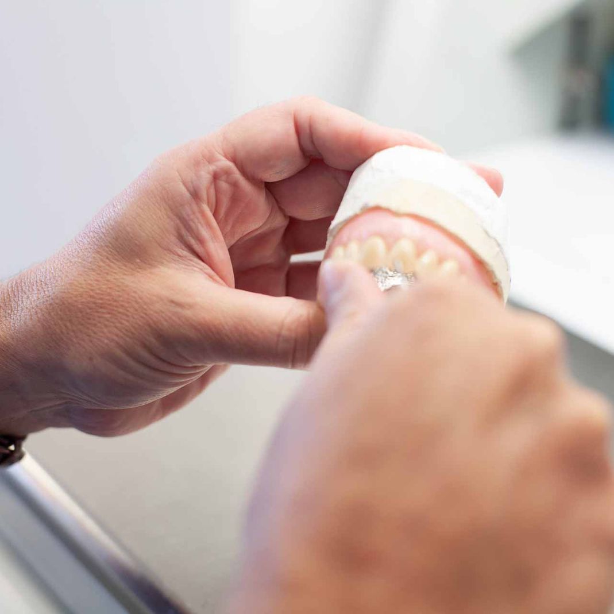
Straight-line distance, the pink gum of denture at (418, 236) to the dental model at (421, 221)? Roughly is fine.
About 6 mm.
In terms of depth, which comes first from the camera: the surface at (484, 352) or the pink gum of denture at (418, 236)?
The surface at (484, 352), it seems.
Estimate the distance between the camera and the dental model at (421, 221). Roughly is fine.
About 323 mm.
Estimate depth: the surface at (360, 498). Roughly is fine.
Approximately 226 mm.
Quick one: depth of the surface at (250, 252)? Roughly is fine.
It's 438 mm away.
